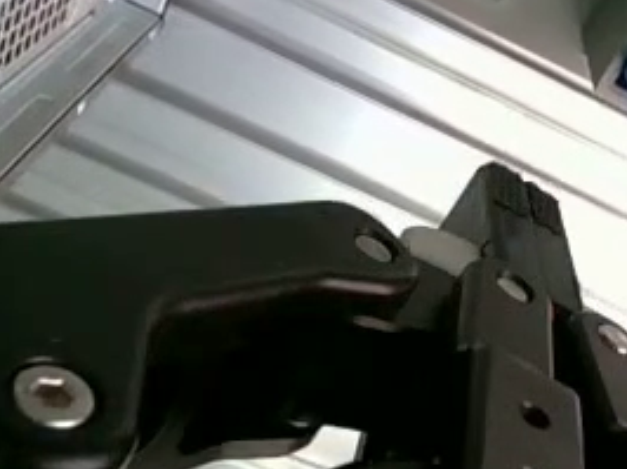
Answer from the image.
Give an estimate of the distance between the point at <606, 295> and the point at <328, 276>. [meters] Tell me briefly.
~0.324 m
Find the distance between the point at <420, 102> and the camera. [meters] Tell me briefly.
0.372 m from the camera.
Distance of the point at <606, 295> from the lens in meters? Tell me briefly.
I'd estimate 0.402 m.
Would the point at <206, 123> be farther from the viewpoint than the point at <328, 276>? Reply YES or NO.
YES
